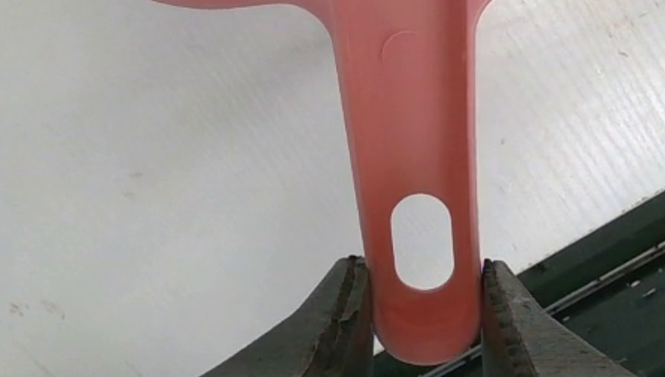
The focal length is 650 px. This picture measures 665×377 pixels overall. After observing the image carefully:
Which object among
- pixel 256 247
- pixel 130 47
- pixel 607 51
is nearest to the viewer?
pixel 607 51

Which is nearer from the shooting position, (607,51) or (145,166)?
(607,51)

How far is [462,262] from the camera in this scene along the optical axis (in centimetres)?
13.1

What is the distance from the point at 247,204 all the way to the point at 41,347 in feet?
0.47

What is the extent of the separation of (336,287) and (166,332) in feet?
0.85

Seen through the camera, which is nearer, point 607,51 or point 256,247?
point 607,51

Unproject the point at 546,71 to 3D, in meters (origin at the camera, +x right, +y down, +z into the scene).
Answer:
(0.097, -0.054, 0.286)

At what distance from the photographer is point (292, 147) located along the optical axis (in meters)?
0.32

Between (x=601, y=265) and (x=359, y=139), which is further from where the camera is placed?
(x=601, y=265)

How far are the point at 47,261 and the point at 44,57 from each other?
10.3 cm

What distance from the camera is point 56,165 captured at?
33.5 centimetres

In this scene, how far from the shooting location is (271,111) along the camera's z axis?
0.31 m

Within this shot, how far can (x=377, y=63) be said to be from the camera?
12.2 cm

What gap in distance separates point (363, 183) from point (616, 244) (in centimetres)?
22.9

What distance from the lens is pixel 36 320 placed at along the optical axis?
1.201 ft

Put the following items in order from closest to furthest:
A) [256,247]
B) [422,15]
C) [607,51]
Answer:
[422,15], [607,51], [256,247]

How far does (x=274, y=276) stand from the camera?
0.34 m

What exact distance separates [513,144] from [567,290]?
86mm

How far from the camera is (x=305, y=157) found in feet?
1.04

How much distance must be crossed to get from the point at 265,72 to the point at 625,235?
192mm

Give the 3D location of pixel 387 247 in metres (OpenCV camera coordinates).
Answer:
(0.012, 0.012, 0.133)

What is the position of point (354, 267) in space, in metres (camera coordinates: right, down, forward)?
(0.005, 0.016, 0.133)

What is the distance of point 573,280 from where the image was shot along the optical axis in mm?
320
